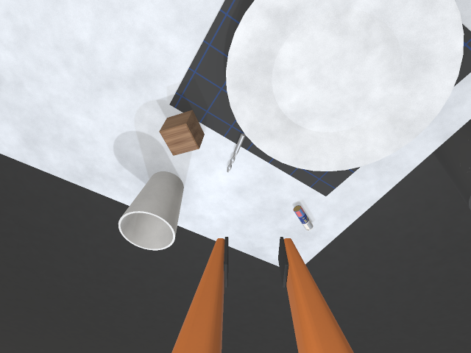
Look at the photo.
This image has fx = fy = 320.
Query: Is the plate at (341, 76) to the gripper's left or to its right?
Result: right
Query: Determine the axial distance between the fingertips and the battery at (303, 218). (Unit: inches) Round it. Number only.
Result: 11
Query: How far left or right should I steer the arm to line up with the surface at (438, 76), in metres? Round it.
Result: 0.22 to the right
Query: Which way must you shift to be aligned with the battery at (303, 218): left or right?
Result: right
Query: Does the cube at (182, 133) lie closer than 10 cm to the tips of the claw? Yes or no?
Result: No.
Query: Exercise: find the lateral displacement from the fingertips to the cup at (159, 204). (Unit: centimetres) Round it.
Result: 12 to the left
